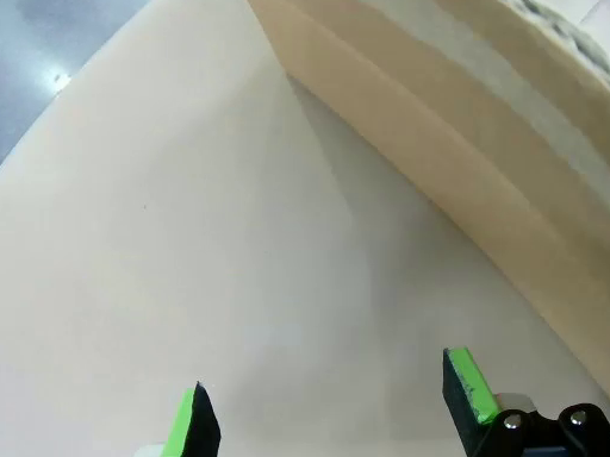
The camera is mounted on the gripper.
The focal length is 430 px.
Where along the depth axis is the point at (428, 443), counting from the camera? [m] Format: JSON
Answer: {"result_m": 0.226}
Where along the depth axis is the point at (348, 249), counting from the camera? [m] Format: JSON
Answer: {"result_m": 0.251}
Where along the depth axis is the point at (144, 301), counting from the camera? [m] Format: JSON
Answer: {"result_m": 0.269}
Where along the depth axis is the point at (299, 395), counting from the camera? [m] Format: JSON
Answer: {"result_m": 0.243}
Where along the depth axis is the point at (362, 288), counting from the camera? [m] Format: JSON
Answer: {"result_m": 0.247}
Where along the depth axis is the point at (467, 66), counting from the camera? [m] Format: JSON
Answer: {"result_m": 0.102}
